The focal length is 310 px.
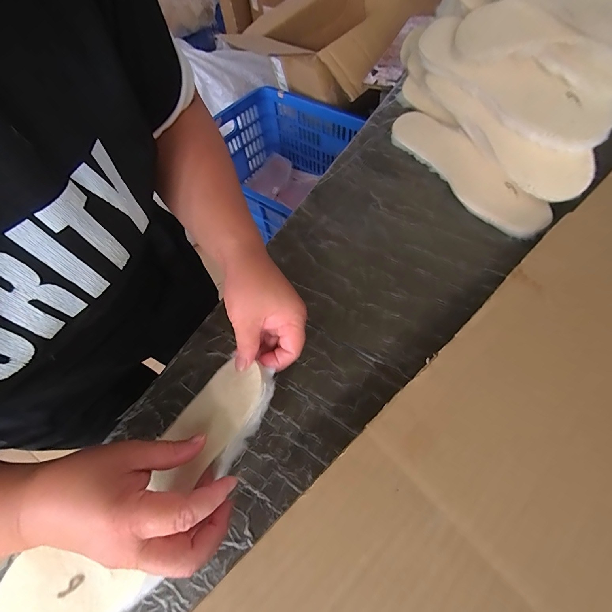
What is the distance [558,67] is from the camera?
14.68 inches

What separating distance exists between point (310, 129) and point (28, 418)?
102.2 centimetres

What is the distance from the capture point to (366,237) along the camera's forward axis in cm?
42.3

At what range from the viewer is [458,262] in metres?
0.393

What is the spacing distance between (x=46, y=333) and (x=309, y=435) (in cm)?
23.7

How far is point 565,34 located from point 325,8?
102.8cm

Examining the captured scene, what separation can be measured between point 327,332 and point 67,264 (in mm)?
249

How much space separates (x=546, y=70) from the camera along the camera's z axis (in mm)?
384

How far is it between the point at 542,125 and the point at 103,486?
562 mm

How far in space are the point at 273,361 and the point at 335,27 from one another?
1.268 metres

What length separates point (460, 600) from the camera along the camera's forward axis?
18.1 centimetres

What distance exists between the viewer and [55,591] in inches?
9.46

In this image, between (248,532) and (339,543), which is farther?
(248,532)

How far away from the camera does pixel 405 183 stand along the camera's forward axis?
47.1 centimetres

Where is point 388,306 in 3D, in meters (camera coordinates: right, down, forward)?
(0.099, 0.001, 0.374)

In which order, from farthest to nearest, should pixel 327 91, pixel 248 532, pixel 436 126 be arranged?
1. pixel 327 91
2. pixel 436 126
3. pixel 248 532

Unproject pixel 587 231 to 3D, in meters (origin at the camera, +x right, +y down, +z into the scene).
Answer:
(0.314, -0.083, 0.344)

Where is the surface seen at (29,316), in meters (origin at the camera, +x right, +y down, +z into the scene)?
(-0.182, 0.007, 0.202)

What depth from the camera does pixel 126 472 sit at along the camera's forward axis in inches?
8.29

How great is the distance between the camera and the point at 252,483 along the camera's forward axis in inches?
11.54

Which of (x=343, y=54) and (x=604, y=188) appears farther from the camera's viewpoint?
(x=343, y=54)

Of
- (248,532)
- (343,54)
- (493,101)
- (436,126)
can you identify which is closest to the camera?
(248,532)

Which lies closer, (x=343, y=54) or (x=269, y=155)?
(x=343, y=54)
